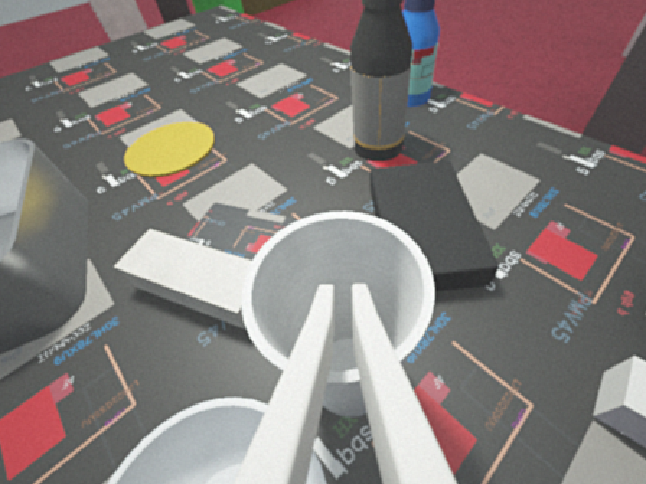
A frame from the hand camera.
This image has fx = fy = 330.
How far is the coaster @ (x=169, y=149) located from the box @ (x=436, y=222)? 0.289 m
Distance, the cup @ (x=342, y=265) to the bottle @ (x=381, y=69)? 0.173 m
What depth would a depth sensor at the camera report for point (x=140, y=321)? 0.236 m
closer to camera: the coaster @ (x=169, y=149) or the card @ (x=237, y=229)? The card
Tell me the distance from the viewpoint to the cup @ (x=342, y=265). 0.154 m
Where along the depth axis is the bottle @ (x=381, y=69), counting from the camera? 0.243 m
